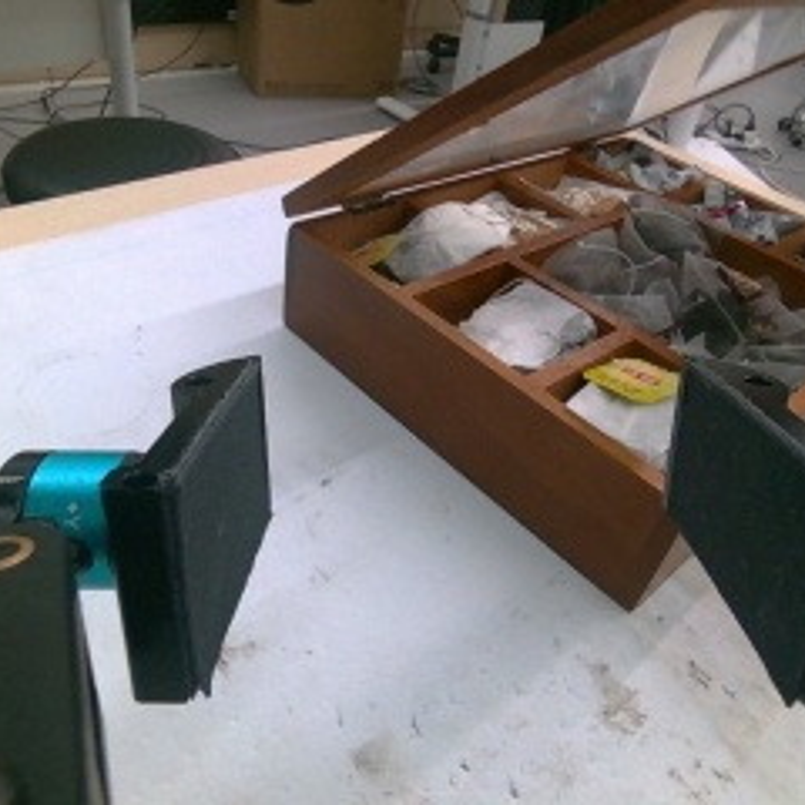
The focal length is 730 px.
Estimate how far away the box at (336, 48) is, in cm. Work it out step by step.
Real size ≈ 54.7 cm
Edges: (239, 48), (400, 48)
Size in the image = 400 - 239 = 161 px
Depth = focal length · real size / size in the image = 730 · 54.7 / 161 = 248.0 cm
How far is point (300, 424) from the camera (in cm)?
28.7
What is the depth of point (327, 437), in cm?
28.4
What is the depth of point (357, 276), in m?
0.281
